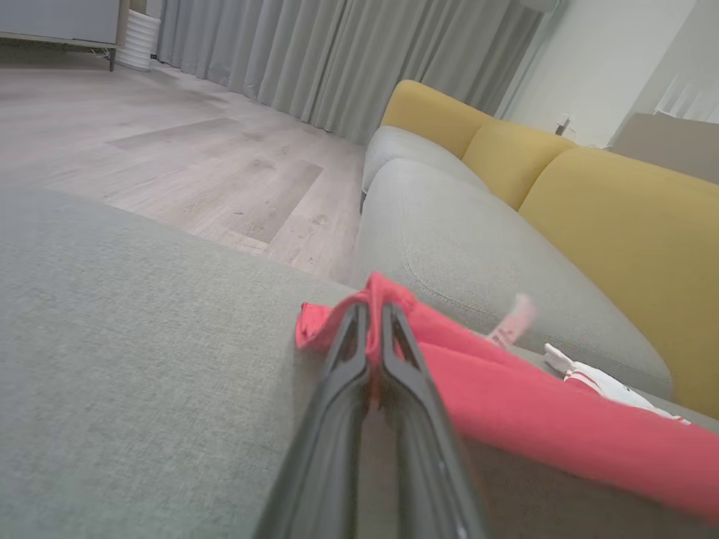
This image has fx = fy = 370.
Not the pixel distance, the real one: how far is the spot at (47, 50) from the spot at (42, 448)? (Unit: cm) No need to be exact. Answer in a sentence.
The direct distance between the spot at (47, 50) and the spot at (42, 448) works out to 301 cm.
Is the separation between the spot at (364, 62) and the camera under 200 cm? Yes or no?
no
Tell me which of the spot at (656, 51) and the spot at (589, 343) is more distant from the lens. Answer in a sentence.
Out of the spot at (656, 51) and the spot at (589, 343), the one further from the camera is the spot at (656, 51).
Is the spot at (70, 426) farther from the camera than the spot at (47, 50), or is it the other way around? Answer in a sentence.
Ranking the spot at (70, 426) and the spot at (47, 50) by depth, the farther comes out as the spot at (47, 50).
